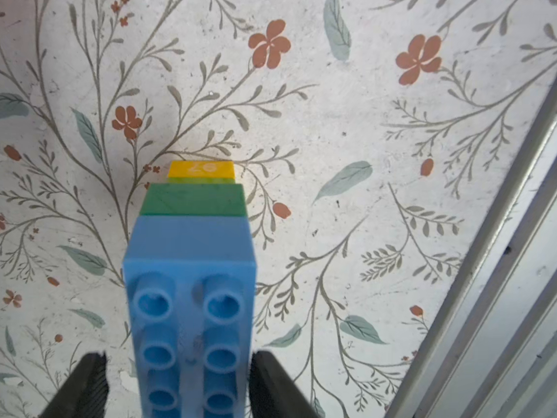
Report the depth value at pixel column 40, row 2.
A: 0.8 inches
B: 2.5 inches
C: 1.4 inches
D: 4.4 inches
D
If you stretched a string from pixel column 207, row 96 straight to pixel column 285, row 409, how long would it be?
A: 12.3 inches
B: 20.1 inches
C: 4.6 inches
D: 7.5 inches
C
Estimate how far pixel column 472, row 190 lies from pixel column 411, row 100 in the physical scene.
A: 1.0 inches
B: 2.2 inches
B
How far is pixel column 69, row 252 from where the picture was taken?
A: 6.8 inches
B: 13.1 inches
C: 3.5 inches
D: 25.2 inches
A
Report the depth value at pixel column 285, row 409.
A: 3.0 inches
B: 0.9 inches
C: 5.4 inches
D: 1.6 inches
A
Tell me the distance from the viewpoint to pixel column 207, row 96.
A: 3.0 inches
B: 10.8 inches
C: 5.7 inches
C
